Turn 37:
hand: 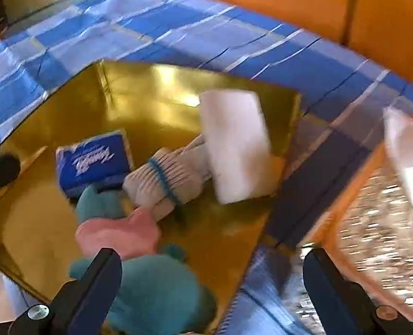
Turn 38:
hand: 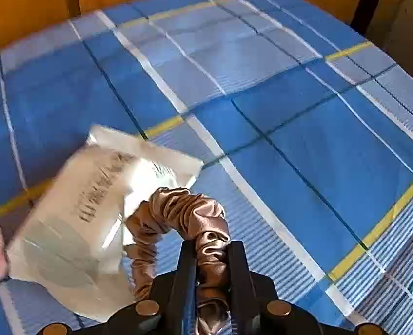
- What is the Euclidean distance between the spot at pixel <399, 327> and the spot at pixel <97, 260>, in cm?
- 18.2 cm.
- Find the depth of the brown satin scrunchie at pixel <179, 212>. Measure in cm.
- 11.9 cm.
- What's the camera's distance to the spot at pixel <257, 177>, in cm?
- 20.5 cm.
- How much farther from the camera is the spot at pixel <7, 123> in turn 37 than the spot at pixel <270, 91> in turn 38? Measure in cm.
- 11.8 cm.
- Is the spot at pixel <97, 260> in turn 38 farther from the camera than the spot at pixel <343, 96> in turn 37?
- No.
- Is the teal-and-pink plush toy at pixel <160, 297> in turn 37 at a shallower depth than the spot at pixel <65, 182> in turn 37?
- Yes.
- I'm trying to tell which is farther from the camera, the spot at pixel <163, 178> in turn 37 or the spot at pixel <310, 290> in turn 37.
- The spot at pixel <163, 178> in turn 37.
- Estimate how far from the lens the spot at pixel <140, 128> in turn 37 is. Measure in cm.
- 34.6 cm.
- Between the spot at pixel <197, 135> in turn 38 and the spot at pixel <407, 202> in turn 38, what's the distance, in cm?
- 17.4 cm.
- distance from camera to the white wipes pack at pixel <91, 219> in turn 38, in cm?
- 13.6 cm.
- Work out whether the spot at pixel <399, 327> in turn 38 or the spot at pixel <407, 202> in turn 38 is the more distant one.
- The spot at pixel <407, 202> in turn 38.
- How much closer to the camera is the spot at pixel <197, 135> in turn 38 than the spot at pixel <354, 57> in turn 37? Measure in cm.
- 21.2 cm.
